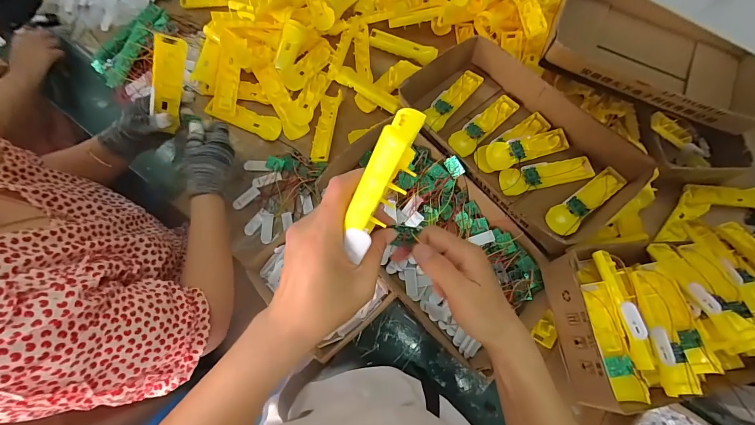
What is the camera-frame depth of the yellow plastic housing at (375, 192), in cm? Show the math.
Opposite edges: (418, 110), (351, 260)
Real span across the view ≈ 11.0 cm
Span in the image = √((418 - 351)² + (260 - 110)²) = 164 px
Focal length ≈ 340 px
Distance = focal length × real span / span in the image = 340 × 11.0 / 164 = 22.8 cm
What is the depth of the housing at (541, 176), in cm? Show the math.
Opposite edges: (499, 185), (591, 164)
Real span across the view ≈ 17.5 cm
Span in the image = √((591 - 499)² + (185 - 164)²) = 94 px
Distance = focal length × real span / span in the image = 340 × 17.5 / 94 = 63.3 cm
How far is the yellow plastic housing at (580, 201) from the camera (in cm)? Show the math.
Opposite edges: (551, 230), (616, 171)
Real span across the view ≈ 15.5 cm
Span in the image = √((616 - 551)² + (230 - 171)²) = 88 px
Distance = focal length × real span / span in the image = 340 × 15.5 / 88 = 59.9 cm
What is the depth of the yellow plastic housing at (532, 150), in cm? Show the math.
Opposite edges: (485, 160), (565, 134)
Real span across the view ≈ 15.8 cm
Span in the image = √((565 - 485)² + (160 - 134)²) = 84 px
Distance = focal length × real span / span in the image = 340 × 15.8 / 84 = 64.0 cm
